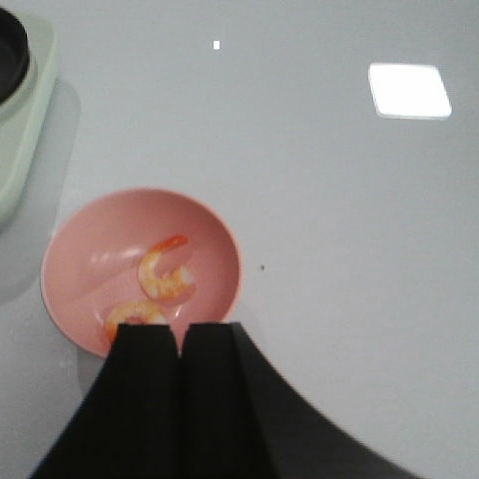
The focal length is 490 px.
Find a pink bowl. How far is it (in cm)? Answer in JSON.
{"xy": [89, 250], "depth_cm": 36.8}
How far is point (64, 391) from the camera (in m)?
0.343
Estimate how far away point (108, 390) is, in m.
0.089
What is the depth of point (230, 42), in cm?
55.1
